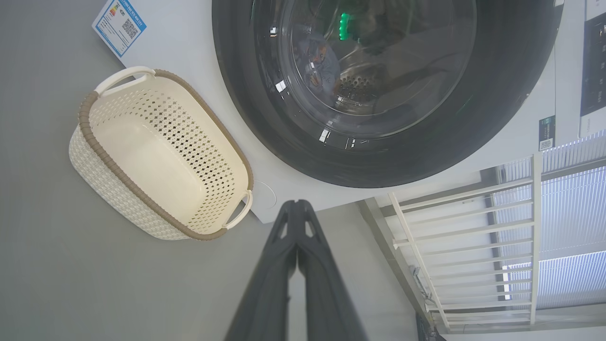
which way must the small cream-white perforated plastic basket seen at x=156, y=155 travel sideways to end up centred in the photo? right
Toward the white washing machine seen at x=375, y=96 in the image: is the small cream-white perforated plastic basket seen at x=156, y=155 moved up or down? up
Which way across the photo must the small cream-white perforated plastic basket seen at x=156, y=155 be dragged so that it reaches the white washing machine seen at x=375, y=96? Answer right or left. right
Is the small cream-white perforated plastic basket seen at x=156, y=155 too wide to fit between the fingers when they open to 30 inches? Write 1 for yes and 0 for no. 0
